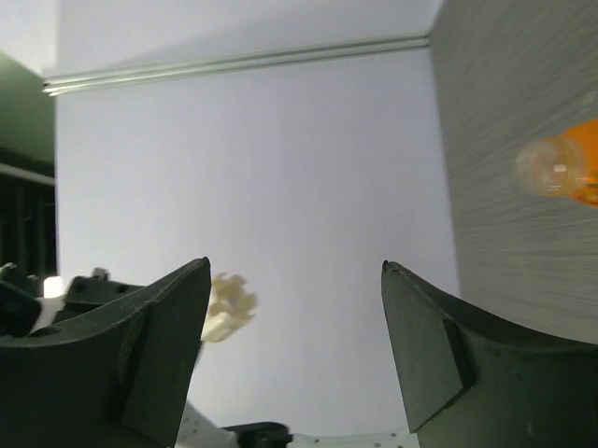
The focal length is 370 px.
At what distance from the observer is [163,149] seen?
2.931 ft

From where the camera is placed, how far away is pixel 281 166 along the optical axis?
2.852ft

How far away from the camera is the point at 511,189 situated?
49.3 centimetres

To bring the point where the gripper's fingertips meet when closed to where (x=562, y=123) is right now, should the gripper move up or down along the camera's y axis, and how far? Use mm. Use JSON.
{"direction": "up", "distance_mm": 122}

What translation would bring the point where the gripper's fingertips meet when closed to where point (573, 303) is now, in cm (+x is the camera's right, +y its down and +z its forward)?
(29.3, 6.8, 23.6)

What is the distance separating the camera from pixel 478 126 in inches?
22.83

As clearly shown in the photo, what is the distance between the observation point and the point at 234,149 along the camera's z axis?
881mm

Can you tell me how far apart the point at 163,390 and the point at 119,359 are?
3.0 centimetres

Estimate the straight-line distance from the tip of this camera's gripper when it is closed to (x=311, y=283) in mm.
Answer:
705

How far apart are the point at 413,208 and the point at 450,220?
102 mm

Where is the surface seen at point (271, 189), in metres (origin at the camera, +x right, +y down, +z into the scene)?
(-0.069, -0.080, 0.867)

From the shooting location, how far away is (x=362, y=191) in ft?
2.789

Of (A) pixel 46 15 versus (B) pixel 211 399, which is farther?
(B) pixel 211 399

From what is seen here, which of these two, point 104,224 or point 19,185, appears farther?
point 19,185

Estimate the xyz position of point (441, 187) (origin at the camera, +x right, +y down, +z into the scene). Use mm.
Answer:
(323, -84, 836)

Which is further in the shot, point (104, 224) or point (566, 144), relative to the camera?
point (104, 224)

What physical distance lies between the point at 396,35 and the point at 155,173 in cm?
66.0

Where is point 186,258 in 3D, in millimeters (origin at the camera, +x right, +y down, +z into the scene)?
(-271, 82, 869)

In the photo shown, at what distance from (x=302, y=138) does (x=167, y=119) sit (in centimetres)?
33.8

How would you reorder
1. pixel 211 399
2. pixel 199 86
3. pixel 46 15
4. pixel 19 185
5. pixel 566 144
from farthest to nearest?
pixel 19 185 > pixel 199 86 > pixel 211 399 > pixel 46 15 > pixel 566 144

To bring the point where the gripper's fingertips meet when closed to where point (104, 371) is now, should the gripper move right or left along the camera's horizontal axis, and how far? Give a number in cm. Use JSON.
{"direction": "left", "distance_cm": 3.6}

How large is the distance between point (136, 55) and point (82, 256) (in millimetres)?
499

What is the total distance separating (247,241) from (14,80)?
1.313m

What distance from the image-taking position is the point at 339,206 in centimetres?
85.2

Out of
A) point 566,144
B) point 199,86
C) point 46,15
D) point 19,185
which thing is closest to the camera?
point 566,144

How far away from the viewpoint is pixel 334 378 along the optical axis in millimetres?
824

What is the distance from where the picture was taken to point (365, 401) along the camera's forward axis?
0.814 meters
